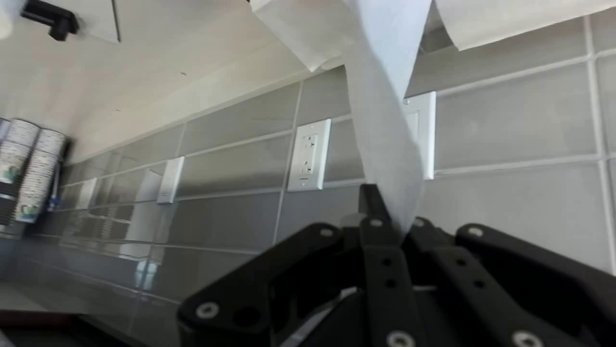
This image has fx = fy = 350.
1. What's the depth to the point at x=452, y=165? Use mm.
The depth is 391 millimeters.
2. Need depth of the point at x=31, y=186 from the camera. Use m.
Looks like 1.366 meters.
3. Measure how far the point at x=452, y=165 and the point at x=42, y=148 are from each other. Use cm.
I'd say 157.5 centimeters.
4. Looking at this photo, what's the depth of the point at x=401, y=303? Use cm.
About 7.9 centimeters from the camera.
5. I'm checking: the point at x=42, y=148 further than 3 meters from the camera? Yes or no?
No
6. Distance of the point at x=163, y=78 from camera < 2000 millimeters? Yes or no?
Yes
